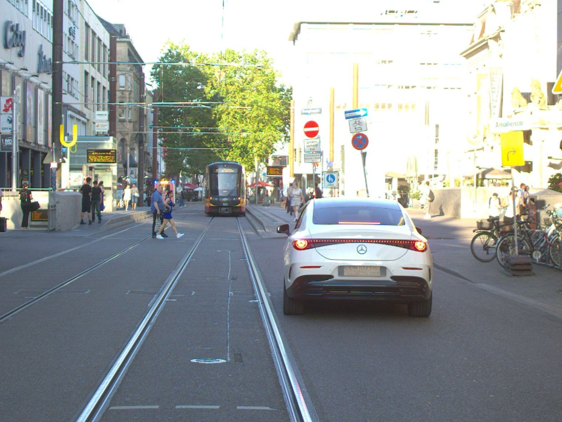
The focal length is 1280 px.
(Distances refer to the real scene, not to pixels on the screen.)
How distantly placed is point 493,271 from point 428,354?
13.1 meters

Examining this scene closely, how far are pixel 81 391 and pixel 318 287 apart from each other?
17.4ft

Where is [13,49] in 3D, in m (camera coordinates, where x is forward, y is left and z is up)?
(75.35, 15.85, 9.48)

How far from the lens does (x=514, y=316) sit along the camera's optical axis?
1653 centimetres

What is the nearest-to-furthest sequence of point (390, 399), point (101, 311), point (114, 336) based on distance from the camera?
point (390, 399)
point (114, 336)
point (101, 311)

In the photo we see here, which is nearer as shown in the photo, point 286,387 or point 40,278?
point 286,387

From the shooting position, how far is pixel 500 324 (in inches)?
608

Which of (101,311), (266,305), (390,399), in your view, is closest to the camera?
(390,399)

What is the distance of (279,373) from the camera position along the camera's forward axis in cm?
1097

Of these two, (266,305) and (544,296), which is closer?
(266,305)

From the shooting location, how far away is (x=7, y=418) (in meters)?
8.61

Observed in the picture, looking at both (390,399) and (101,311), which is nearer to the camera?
(390,399)

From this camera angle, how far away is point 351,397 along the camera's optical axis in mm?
9717

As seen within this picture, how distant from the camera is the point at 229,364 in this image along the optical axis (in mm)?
11387

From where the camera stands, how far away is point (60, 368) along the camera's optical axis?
11000 mm

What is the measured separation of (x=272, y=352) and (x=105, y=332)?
235 cm

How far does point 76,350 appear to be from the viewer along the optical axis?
12205mm

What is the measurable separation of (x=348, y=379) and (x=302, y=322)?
4.59 m

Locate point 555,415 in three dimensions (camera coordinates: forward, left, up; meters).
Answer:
(9.08, -1.94, -1.44)

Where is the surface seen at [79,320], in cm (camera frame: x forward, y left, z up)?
(1499, 238, -128)

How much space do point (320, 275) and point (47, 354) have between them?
12.6ft

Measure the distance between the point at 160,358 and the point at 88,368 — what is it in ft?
2.53

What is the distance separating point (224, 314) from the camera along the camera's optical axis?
1598cm
